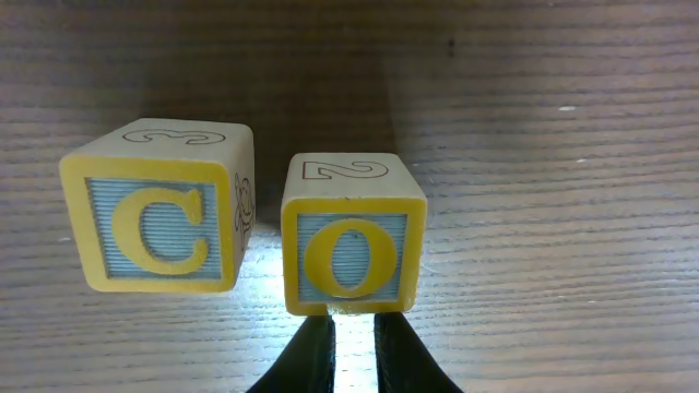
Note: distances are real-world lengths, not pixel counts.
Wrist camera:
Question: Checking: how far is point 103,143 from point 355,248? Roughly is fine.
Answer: 2 inches

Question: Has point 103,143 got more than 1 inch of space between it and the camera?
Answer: yes

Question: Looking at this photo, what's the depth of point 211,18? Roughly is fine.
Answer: 3 inches

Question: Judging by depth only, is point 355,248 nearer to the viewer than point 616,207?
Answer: yes

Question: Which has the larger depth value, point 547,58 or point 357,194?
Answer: point 547,58

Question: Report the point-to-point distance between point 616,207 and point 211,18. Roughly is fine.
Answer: 5 inches

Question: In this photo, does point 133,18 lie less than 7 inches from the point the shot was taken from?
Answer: yes

